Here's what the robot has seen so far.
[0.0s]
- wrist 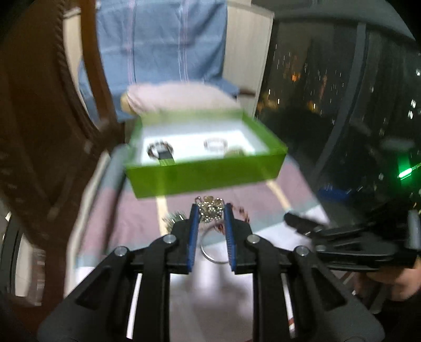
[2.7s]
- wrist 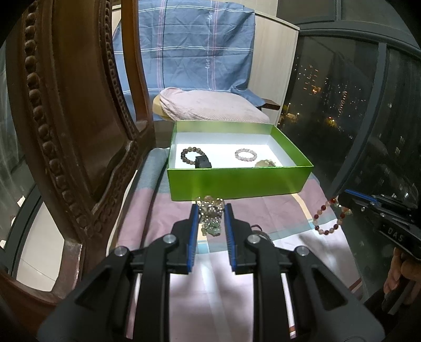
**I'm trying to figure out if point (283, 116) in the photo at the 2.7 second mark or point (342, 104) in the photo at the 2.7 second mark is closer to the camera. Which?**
Point (342, 104) in the photo at the 2.7 second mark is in front.

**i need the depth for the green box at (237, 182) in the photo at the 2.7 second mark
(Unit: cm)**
The green box at (237, 182) in the photo at the 2.7 second mark sits about 26.3 cm away.

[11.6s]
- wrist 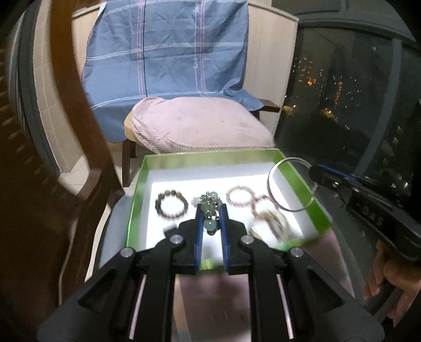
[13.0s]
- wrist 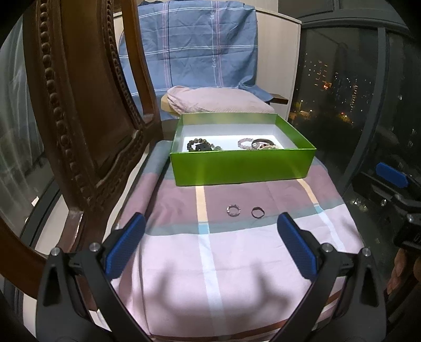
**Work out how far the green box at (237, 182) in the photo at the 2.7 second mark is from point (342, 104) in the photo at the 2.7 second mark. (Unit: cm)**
approx 88.5 cm

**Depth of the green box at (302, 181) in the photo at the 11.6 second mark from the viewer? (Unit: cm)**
Maybe 24.6 cm.

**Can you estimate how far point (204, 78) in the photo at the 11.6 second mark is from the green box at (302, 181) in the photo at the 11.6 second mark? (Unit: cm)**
It's about 79.1 cm.

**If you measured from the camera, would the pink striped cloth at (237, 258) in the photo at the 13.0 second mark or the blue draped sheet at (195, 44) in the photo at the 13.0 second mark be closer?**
The pink striped cloth.

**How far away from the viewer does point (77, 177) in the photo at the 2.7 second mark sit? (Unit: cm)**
Estimated at 10.8 cm.

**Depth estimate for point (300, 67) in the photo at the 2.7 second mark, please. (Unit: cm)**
I'd estimate 92.4 cm.

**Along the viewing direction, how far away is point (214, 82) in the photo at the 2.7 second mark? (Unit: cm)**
It's 94.0 cm away.

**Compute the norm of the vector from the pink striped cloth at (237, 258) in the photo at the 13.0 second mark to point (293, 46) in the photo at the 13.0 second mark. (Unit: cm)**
Just about 134.2 cm.

